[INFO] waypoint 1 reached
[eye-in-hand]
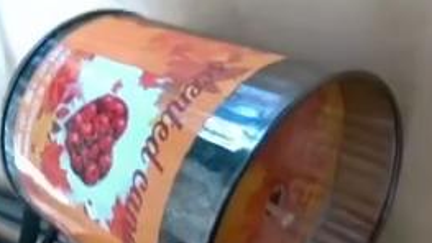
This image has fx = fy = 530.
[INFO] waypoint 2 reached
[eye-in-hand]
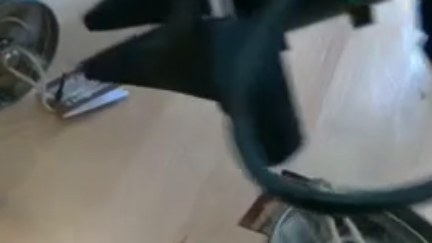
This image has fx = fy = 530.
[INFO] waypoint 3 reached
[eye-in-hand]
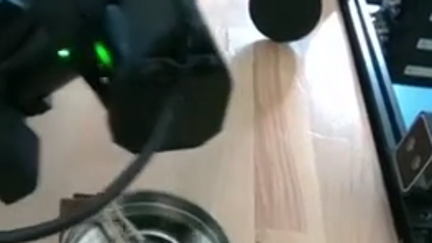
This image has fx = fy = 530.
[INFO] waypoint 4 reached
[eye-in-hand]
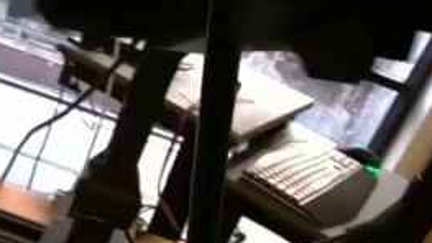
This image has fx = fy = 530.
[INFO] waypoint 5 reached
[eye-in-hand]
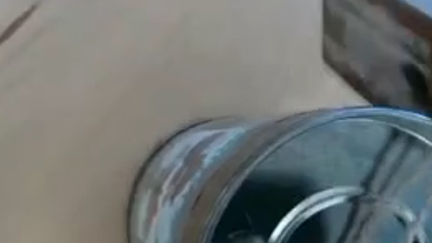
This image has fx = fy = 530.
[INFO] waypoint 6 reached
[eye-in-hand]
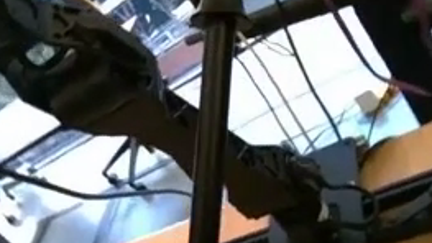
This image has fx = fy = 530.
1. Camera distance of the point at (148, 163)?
329.6 centimeters
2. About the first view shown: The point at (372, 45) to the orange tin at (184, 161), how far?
6.2 centimeters
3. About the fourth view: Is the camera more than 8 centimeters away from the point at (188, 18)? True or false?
true
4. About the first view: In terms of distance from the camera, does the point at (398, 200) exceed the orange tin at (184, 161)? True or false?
true
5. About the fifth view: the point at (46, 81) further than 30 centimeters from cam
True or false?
false
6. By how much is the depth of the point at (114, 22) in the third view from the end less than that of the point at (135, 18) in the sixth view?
346.6 centimeters
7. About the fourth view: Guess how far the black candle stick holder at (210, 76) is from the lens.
9.4 centimeters
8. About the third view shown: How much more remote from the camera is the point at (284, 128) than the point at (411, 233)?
7.8 centimeters
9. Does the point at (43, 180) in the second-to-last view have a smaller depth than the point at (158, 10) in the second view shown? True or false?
true
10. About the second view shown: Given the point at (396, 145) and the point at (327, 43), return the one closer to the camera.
the point at (396, 145)
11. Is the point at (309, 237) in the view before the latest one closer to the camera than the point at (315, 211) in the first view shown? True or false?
true
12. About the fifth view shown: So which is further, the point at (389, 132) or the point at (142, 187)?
the point at (142, 187)
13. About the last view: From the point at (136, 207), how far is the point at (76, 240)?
47.6 centimeters
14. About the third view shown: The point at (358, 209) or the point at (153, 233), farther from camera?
the point at (358, 209)
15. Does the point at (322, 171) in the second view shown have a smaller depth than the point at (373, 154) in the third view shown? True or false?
true
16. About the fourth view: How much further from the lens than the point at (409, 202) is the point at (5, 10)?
260.8 centimeters
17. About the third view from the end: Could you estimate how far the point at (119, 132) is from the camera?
61.5 centimeters
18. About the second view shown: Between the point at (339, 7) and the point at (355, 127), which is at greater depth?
the point at (355, 127)
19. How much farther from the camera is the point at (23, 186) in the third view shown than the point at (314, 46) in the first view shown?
12.0 centimeters
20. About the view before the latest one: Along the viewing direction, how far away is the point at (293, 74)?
21.4 centimeters
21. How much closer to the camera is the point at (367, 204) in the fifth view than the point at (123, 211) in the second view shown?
16.4 centimeters
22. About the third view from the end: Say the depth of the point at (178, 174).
107.8 centimeters
